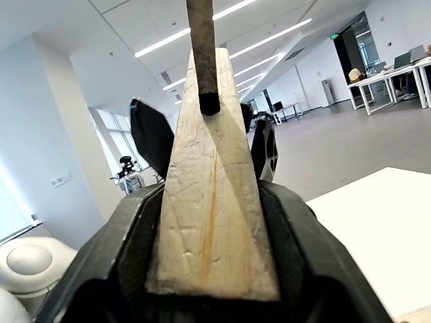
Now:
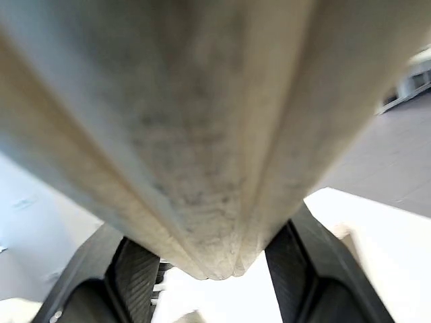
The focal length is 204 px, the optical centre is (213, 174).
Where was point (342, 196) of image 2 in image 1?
[410, 176]
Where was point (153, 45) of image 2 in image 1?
out of view
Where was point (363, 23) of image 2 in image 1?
out of view
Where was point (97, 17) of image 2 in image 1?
out of view
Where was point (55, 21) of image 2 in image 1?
out of view
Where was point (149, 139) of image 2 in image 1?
out of view
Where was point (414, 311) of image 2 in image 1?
out of view
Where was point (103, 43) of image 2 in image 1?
out of view
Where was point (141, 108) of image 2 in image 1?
out of view
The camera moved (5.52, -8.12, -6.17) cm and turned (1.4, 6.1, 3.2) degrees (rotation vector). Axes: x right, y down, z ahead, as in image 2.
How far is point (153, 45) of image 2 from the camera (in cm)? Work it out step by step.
Match in image 1: out of view, so can't triangulate
Depth ≈ 3.4 cm
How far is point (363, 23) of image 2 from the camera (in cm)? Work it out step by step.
Match in image 1: out of view, so can't triangulate
Depth ≈ 3.3 cm
